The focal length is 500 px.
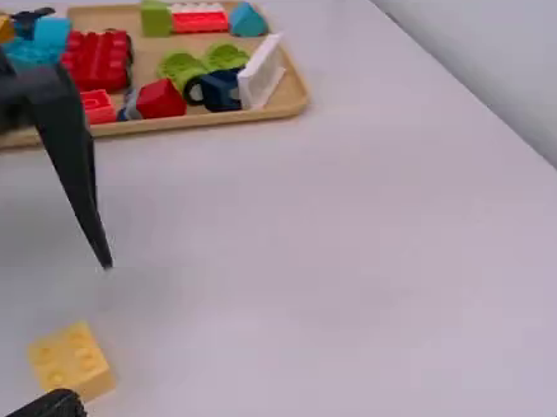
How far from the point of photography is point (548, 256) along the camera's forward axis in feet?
1.16

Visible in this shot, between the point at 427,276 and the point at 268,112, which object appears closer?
the point at 427,276

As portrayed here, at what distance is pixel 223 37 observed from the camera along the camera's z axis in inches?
23.57

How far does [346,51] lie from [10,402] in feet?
1.60

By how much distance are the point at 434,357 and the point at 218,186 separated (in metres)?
0.21

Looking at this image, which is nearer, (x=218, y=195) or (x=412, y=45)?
(x=218, y=195)

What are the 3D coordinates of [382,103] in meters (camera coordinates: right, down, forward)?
(0.106, -0.107, 0.508)

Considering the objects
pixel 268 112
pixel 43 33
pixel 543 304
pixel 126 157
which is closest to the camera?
pixel 543 304

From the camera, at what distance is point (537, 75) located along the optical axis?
471 mm

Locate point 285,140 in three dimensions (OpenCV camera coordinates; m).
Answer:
(0.007, -0.061, 0.454)

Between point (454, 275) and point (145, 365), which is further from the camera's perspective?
point (454, 275)

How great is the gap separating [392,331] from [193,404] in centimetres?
12.5

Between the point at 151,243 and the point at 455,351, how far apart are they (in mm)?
215

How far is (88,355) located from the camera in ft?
0.87

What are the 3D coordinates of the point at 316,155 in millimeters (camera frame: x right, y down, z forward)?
(33, -46, 437)

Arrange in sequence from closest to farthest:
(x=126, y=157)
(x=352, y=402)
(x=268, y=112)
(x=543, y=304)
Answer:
(x=352, y=402) < (x=543, y=304) < (x=126, y=157) < (x=268, y=112)

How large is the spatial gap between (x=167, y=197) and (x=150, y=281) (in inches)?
3.27

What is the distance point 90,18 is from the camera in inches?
24.52

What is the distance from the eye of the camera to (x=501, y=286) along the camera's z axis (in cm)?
33.1

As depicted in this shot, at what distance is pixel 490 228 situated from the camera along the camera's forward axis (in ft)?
1.23

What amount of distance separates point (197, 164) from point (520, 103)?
1.087 feet

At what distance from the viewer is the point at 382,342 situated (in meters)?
0.30

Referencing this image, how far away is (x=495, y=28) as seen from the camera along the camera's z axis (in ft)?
1.70
